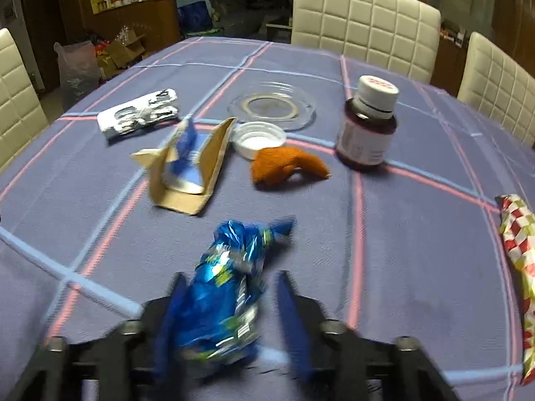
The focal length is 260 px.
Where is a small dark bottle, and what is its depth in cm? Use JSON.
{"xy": [369, 127], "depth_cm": 15.0}
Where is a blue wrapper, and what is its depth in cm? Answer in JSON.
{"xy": [215, 322], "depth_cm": 8.9}
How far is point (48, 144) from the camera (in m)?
0.224
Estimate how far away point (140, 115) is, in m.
0.204
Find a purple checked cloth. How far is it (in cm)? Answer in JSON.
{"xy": [398, 251], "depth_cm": 13.5}
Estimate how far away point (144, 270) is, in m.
0.133
